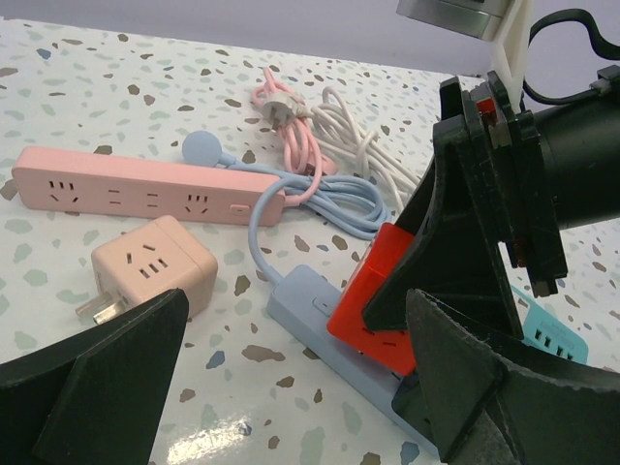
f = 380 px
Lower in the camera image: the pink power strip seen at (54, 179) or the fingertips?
The fingertips

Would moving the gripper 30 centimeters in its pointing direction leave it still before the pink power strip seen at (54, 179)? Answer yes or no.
No

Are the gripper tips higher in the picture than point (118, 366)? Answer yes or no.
Yes

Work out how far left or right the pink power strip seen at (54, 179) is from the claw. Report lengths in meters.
Left 0.182 meters

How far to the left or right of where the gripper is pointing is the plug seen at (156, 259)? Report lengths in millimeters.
Left 90 millimeters

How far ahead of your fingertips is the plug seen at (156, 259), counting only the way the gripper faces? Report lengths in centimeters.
Around 6.4 centimeters

